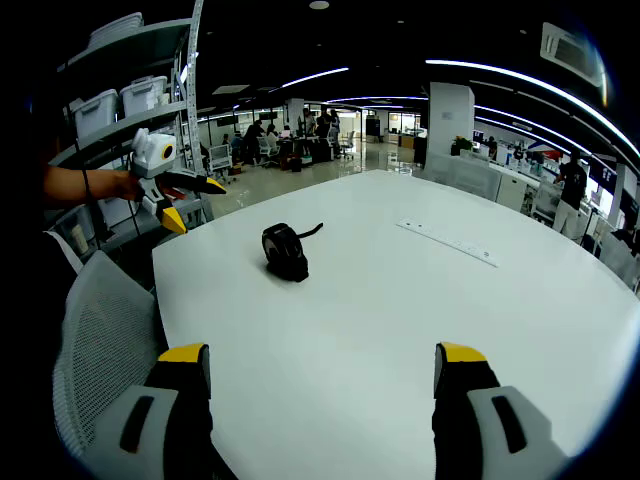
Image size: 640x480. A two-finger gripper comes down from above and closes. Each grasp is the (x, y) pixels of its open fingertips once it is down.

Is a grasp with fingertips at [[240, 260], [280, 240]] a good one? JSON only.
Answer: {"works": false, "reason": "finger_hits_object"}

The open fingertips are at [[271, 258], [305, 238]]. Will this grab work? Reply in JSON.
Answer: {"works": true}

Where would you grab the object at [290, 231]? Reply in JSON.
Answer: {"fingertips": [[261, 248], [303, 241]]}

